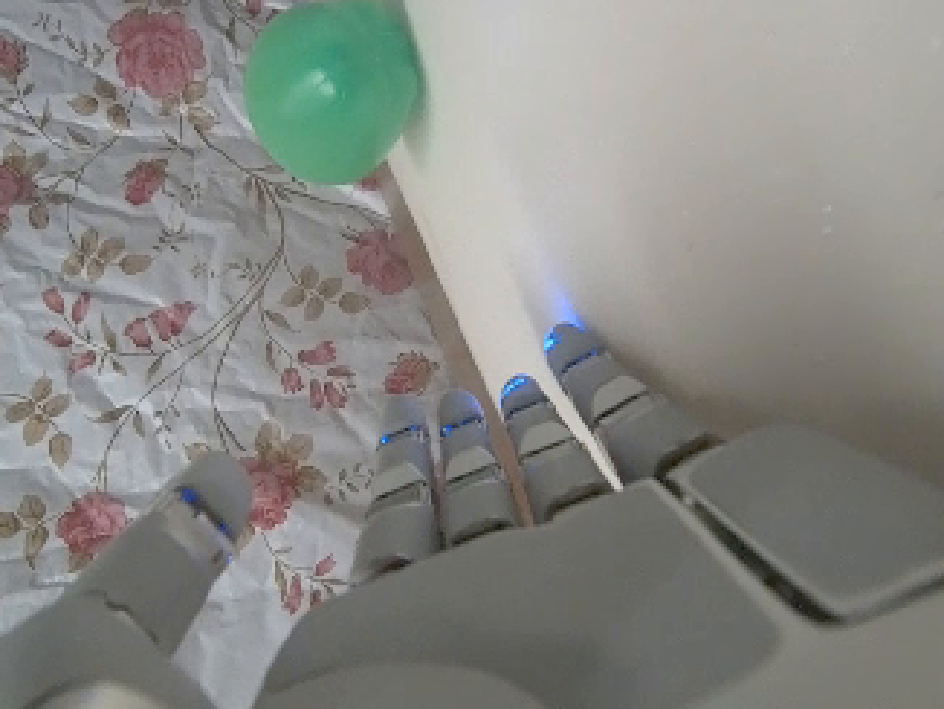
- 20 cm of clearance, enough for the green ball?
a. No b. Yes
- b. Yes
